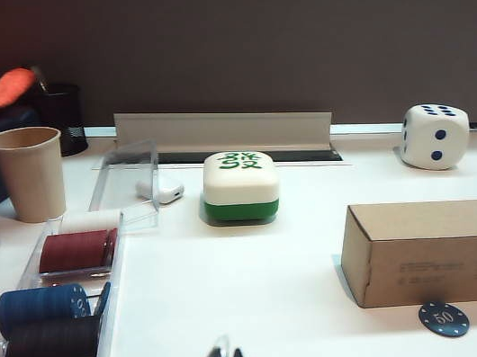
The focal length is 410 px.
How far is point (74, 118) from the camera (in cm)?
66.0
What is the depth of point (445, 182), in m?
0.579
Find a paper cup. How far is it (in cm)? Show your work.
Pixel: (26, 153)
Edges: (21, 128), (28, 222)
Apparent size = √((28 - 21)² + (222 - 128)²) = 94 px
True size ≈ 10.8 cm
Distance = focal length × true size / apparent size = 410 × 10.8 / 94 = 47.1 cm
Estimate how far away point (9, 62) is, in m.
0.648
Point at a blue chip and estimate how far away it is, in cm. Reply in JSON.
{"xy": [442, 317], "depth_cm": 33.4}
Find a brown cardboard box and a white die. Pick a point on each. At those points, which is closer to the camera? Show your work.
Brown cardboard box: at (456, 250), depth ≈ 33.0 cm
White die: at (436, 129), depth ≈ 59.2 cm
Depths: 33.0 < 59.2
Answer: brown cardboard box
